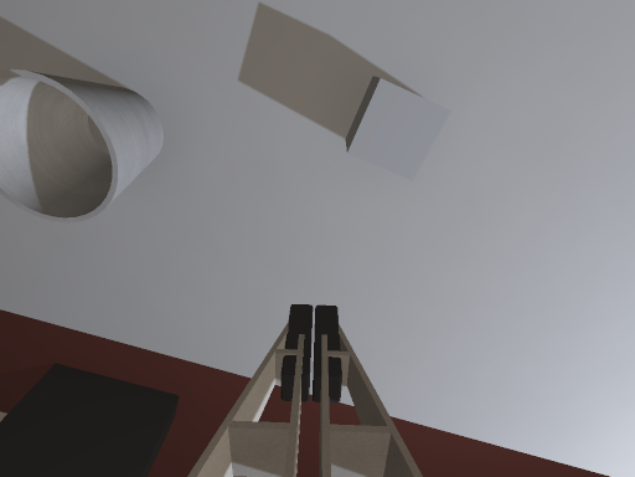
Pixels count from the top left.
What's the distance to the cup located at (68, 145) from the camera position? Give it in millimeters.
Depth: 231 millimeters.

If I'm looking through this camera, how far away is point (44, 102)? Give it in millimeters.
Around 205 millimeters.

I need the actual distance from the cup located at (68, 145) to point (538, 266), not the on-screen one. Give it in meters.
Best guess: 0.360 meters.

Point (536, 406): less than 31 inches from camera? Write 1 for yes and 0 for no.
1

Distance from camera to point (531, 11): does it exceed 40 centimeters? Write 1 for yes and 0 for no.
0

